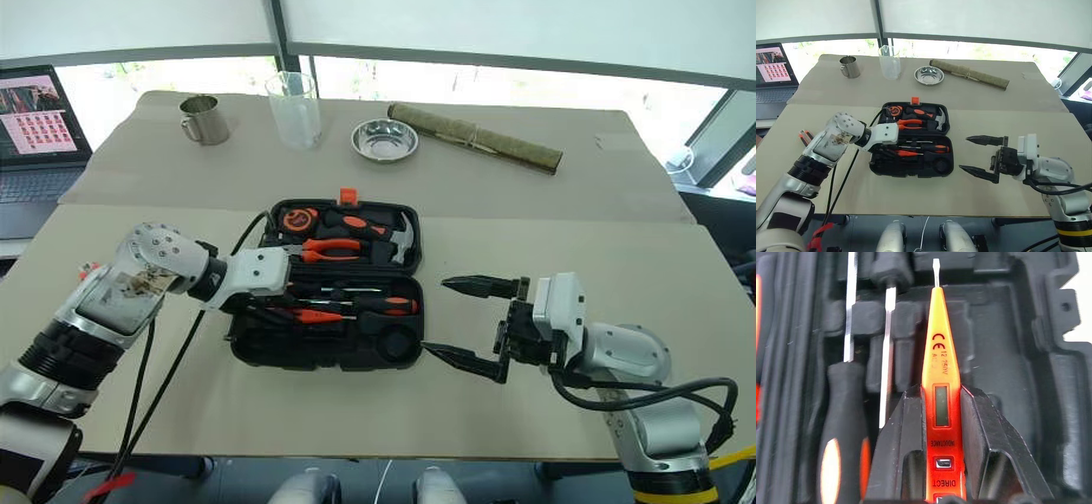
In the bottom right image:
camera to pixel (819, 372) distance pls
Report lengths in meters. 0.11 m
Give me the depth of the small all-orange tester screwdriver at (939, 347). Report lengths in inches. 4 in
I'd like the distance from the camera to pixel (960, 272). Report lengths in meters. 0.12 m
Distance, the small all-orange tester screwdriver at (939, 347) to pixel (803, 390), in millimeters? 69 mm
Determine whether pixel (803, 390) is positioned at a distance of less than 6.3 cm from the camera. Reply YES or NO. NO
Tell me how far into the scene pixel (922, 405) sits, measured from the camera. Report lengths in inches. 3 in
